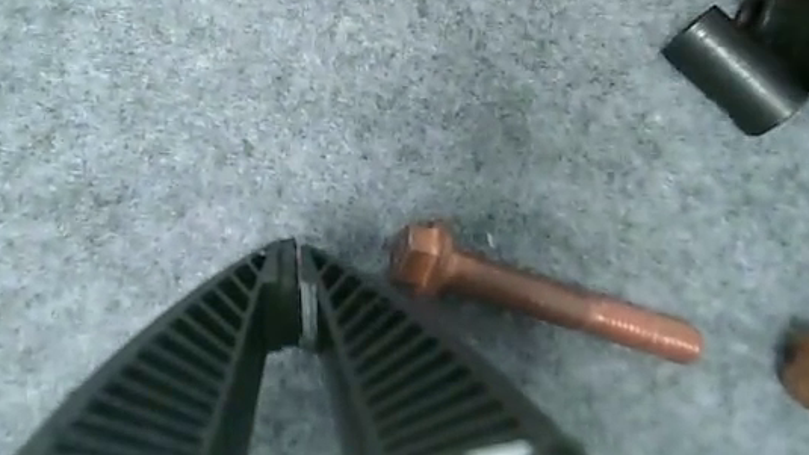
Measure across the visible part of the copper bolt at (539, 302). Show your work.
Actual size ≈ 7.4 cm
Edge pixels: (396, 245), (687, 362)
Size in pixels = √((687 − 396)² + (362 − 245)²) = 314 px
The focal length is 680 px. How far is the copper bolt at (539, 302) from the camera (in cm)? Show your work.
Depth = focal length × actual size / size in pixels = 680 × 7.4 / 314 = 16.0 cm
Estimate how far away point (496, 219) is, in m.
0.17
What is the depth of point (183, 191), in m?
0.17
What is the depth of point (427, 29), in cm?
19.1
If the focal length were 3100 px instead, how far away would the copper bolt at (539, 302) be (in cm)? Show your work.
Depth = focal length × actual size / size in pixels = 3100 × 7.4 / 314 = 73.1 cm
